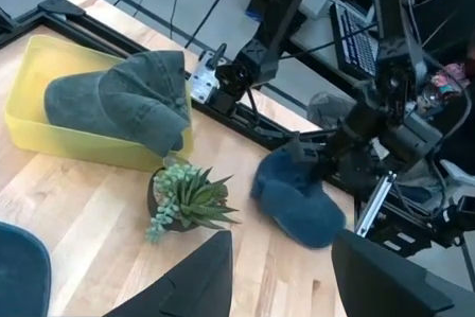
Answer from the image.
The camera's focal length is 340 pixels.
Prompt: how far forward must the claw go to be level with the hat at (122,103)
Report lengths in cm. Tell me briefly.
Response: Roughly 38.4cm.

Prompt: Which side would I find the hat at (122,103) on relative to my fingers, left or right? Tell me briefly.
Response: Left!

